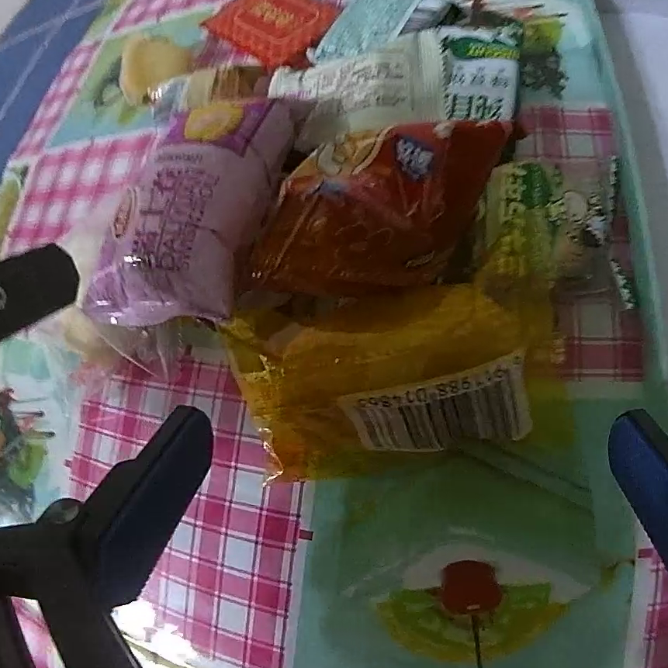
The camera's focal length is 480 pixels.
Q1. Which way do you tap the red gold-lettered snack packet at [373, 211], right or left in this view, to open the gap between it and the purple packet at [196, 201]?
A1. right

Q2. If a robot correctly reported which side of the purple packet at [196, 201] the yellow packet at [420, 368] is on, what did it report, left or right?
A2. right

